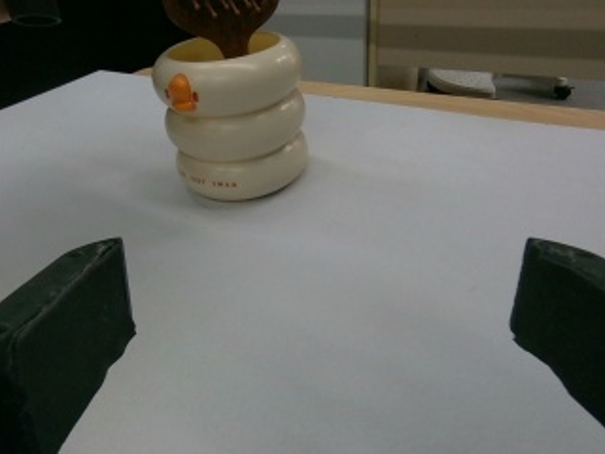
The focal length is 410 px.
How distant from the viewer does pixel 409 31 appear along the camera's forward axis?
1.38 metres

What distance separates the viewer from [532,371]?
18.1cm

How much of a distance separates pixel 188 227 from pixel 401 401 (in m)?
0.18

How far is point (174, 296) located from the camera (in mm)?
231

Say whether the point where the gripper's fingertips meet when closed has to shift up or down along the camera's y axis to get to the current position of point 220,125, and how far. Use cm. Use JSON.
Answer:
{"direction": "up", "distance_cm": 7.2}

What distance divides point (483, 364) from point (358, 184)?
161mm

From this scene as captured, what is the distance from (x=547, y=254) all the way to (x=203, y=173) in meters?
0.24

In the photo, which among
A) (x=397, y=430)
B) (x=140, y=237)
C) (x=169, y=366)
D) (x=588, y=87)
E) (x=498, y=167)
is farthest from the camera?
(x=588, y=87)

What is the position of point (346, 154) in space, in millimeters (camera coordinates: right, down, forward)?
(37, -62, 351)

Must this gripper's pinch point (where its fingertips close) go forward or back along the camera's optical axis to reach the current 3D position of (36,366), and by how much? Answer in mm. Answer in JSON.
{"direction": "back", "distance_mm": 53}

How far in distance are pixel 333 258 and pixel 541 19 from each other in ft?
4.25

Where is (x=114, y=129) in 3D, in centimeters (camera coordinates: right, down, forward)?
(-20.4, -10.5, 43.4)

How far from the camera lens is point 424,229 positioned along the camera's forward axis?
0.862 feet

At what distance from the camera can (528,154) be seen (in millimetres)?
327

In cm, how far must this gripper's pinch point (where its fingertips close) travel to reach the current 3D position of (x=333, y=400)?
9.4

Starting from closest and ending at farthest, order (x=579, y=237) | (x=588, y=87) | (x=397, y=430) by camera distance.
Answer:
1. (x=397, y=430)
2. (x=579, y=237)
3. (x=588, y=87)

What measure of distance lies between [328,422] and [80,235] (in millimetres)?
216

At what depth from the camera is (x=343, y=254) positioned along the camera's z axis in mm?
250

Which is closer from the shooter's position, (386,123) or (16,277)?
(16,277)

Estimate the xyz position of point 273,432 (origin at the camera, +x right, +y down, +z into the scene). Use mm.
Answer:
(-12, 84, 167)

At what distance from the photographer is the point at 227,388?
183 mm

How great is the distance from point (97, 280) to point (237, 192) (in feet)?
0.71

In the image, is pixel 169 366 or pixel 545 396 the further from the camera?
pixel 169 366

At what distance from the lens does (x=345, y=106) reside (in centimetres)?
43.4

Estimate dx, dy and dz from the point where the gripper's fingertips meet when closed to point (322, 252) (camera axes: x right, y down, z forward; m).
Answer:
(0.008, 0.009, 0.139)

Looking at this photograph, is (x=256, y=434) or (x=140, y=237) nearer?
(x=256, y=434)

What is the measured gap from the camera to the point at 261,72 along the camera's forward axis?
25.3 cm
